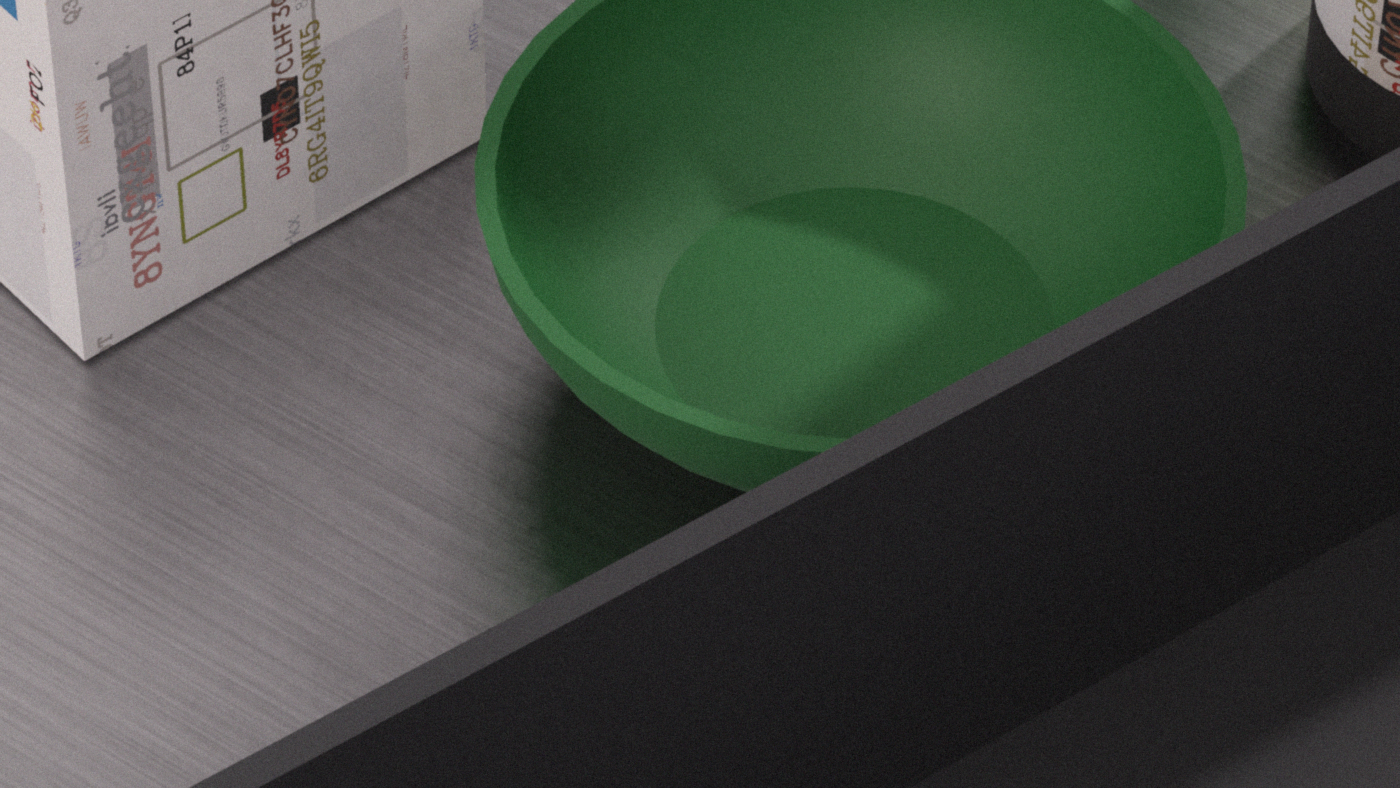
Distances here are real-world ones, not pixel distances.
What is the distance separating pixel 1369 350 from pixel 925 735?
3.24 inches

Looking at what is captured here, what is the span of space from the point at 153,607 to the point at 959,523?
0.13 meters

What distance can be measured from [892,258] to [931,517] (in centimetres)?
11.6

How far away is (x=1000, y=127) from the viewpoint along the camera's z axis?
0.83 m

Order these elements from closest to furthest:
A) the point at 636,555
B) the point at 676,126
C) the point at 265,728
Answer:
1. the point at 636,555
2. the point at 265,728
3. the point at 676,126

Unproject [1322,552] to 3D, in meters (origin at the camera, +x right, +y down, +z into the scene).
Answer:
(0.090, 0.023, 0.782)

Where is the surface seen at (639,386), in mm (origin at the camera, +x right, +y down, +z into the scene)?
(-8, -1, 760)

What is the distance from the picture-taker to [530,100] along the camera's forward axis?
0.81 m

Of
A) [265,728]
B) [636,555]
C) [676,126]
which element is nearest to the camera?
[636,555]

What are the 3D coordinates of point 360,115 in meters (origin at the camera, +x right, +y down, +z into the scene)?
(-0.051, -0.042, 0.821)

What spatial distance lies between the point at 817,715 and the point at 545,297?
0.10m

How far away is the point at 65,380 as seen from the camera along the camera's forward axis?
80.9 cm

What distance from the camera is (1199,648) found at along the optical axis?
2.526 feet

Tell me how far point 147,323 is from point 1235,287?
0.18m

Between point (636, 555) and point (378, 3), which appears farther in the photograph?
point (378, 3)

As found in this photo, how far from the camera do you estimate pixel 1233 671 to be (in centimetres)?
76.7

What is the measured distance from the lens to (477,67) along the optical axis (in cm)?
83.4

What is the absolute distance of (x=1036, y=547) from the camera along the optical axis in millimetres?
734

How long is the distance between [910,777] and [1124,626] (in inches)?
1.50

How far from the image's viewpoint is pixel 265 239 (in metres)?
0.82

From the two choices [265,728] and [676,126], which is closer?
[265,728]

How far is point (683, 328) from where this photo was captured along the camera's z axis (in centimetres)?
81.2
